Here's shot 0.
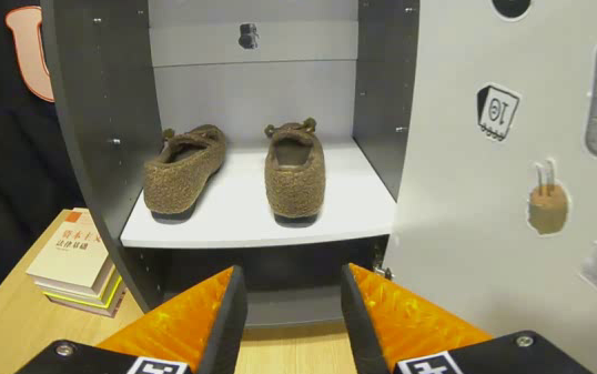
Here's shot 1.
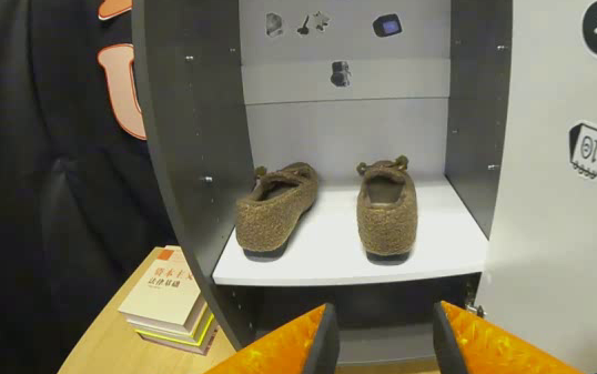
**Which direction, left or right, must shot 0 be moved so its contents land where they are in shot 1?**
right

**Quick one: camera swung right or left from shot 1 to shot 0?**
right

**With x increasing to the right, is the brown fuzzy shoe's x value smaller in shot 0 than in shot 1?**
yes

